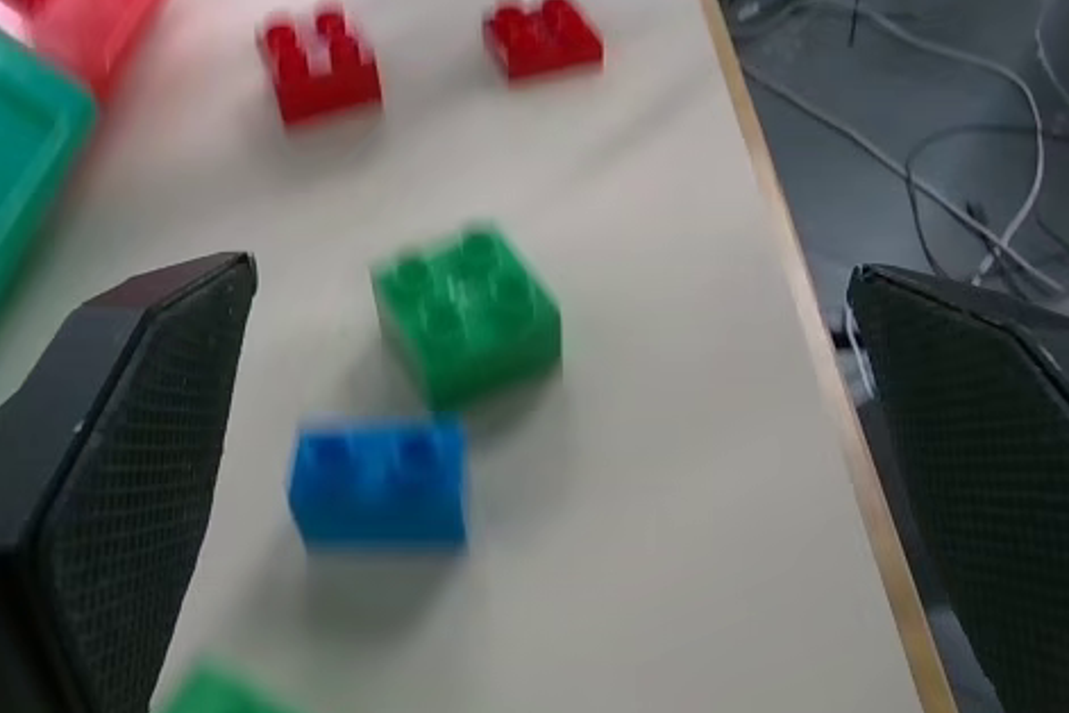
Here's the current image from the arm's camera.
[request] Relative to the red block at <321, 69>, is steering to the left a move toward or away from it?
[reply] Toward
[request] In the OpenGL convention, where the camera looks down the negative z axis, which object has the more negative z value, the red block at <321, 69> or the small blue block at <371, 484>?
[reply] The red block
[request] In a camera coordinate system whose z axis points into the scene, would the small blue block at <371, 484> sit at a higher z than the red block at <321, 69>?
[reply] No
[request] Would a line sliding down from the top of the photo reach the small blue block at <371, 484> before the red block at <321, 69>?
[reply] No
